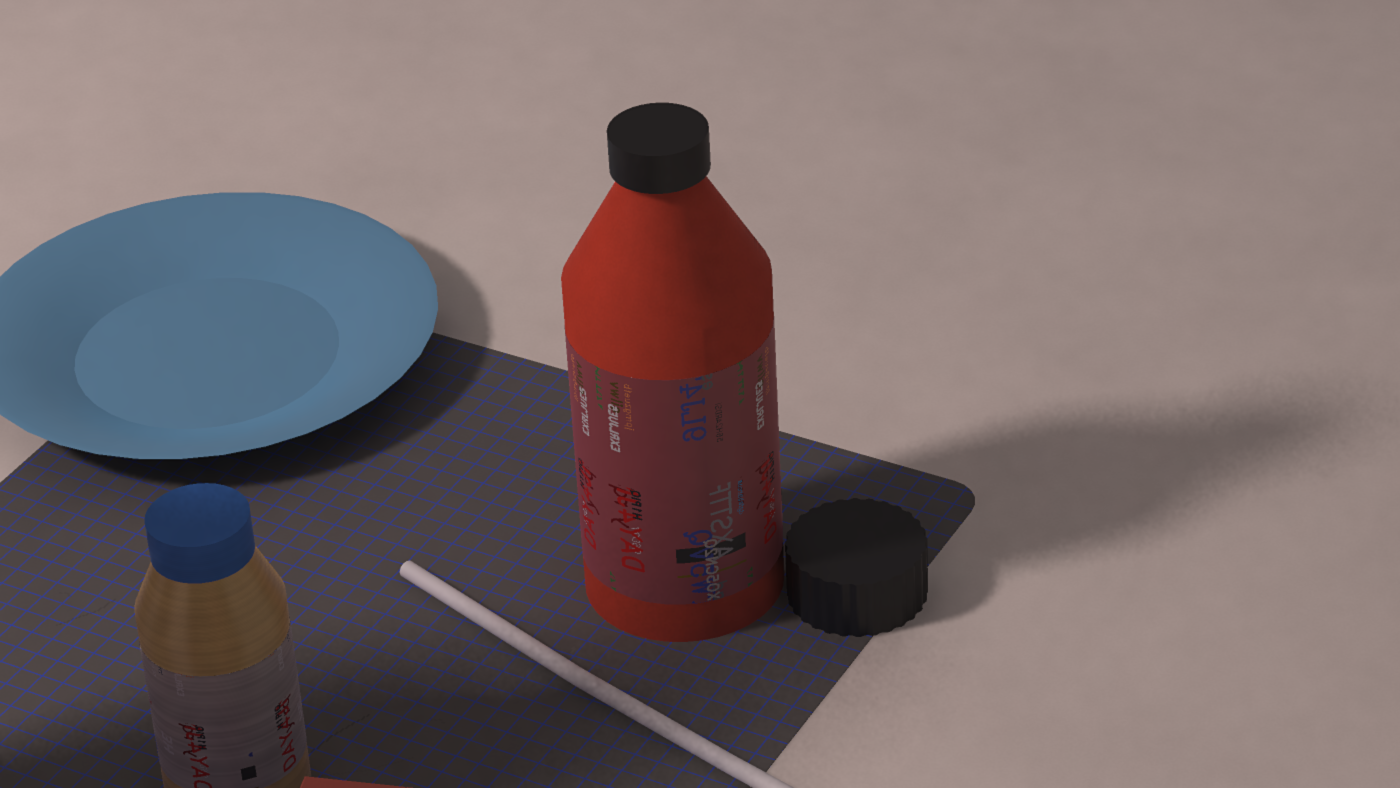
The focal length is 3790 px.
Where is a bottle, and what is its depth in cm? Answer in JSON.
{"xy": [673, 392], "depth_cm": 112.6}
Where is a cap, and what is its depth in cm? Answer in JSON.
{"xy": [856, 567], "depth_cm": 117.5}
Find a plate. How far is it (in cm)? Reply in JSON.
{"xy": [208, 324], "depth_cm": 133.0}
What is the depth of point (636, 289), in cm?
111.4
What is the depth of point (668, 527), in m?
1.155
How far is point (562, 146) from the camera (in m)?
1.425
